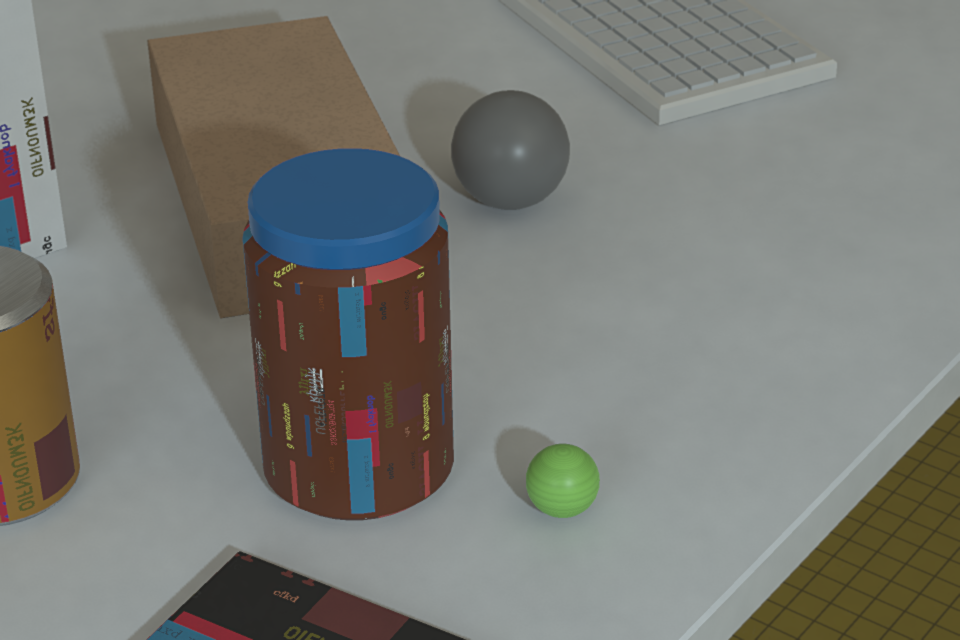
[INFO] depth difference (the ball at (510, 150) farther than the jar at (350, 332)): 24.9 cm.
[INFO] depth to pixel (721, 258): 112.5 cm.
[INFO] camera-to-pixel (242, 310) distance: 108.3 cm.
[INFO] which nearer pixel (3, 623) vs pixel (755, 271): Pixel (3, 623).
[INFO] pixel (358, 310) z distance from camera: 87.3 cm.
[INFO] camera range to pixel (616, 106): 127.4 cm.
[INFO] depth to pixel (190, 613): 87.7 cm.
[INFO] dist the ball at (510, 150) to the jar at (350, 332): 27.7 cm.
